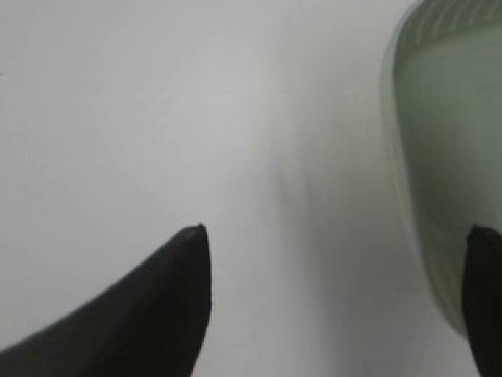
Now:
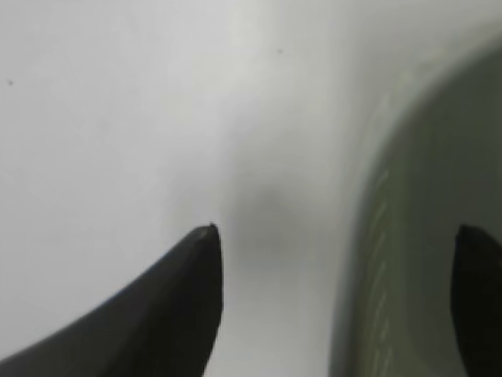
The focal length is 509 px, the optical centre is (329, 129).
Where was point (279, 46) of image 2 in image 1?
[332, 60]
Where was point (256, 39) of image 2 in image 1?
[319, 58]
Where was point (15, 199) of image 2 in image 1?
[186, 179]
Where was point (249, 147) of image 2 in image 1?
[324, 121]
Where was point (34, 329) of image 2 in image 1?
hidden
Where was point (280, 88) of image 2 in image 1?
[336, 83]
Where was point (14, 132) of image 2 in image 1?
[182, 137]
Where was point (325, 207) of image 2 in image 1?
[373, 149]
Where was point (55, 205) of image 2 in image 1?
[212, 178]
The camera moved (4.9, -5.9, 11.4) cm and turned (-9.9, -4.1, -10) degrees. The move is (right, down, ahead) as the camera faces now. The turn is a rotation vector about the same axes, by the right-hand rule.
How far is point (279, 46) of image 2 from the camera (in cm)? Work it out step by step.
In image 1: (332, 60)
Lens distortion: small
Corrected for the turn = (332, 60) rotated by (9.9, 4.1, 10) degrees = (390, -28)
Shift in x = 390 - 279 = 111 px
Pixels from centre = 390 - 329 = 61 px
Depth = (focal length * move right - pixels from centre * move ahead) / shift = (509 * 4.9 - 61 * 11.4) / 111 = (2494.1 - 695.4) / 111 = 1798.7 / 111 = 16.2 cm
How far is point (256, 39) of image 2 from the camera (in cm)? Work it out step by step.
In image 1: (319, 58)
Lens distortion: small
Corrected for the turn = (319, 58) rotated by (9.9, 4.1, 10) degrees = (377, -32)
Shift in x = 377 - 256 = 121 px
Pixels from centre = 377 - 329 = 48 px
Depth = (focal length * move right - pixels from centre * move ahead) / shift = (509 * 4.9 - 48 * 11.4) / 121 = (2494.1 - 547.2) / 121 = 1946.9 / 121 = 16.1 cm
